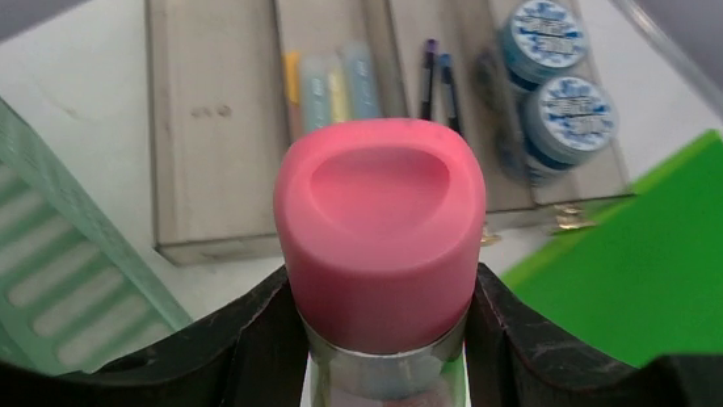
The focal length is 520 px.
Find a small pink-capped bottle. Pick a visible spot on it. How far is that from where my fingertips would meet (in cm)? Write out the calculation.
Where the fingertips would meet: pixel (388, 273), depth ≈ 14.9 cm
Small pink-capped bottle: pixel (381, 197), depth ≈ 9.6 cm
Forward = object depth - fingertip depth = 9.6 - 14.9 = -5.3 cm
Right of the fingertips ≈ 0.0 cm
Down from the fingertips ≈ -2.0 cm
Distance = sqrt(forward^2 + right^2 + down^2) = sqrt((-5.3)^2 + 0.0^2 + (-2.0)^2) = 5.7 cm
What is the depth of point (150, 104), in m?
0.325
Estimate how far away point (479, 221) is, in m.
0.100
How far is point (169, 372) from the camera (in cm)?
7.1
